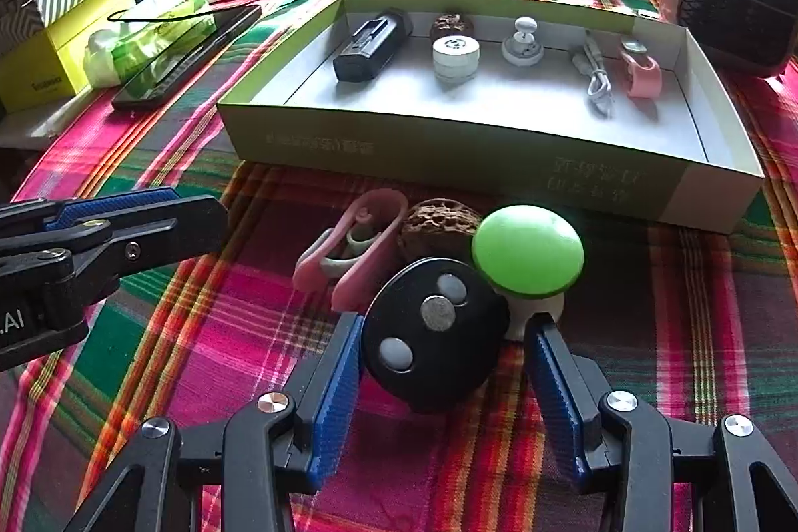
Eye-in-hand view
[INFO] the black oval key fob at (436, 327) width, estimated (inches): 1.7
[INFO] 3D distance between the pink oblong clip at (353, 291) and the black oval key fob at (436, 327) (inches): 1.3
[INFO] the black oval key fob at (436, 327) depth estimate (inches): 4.4
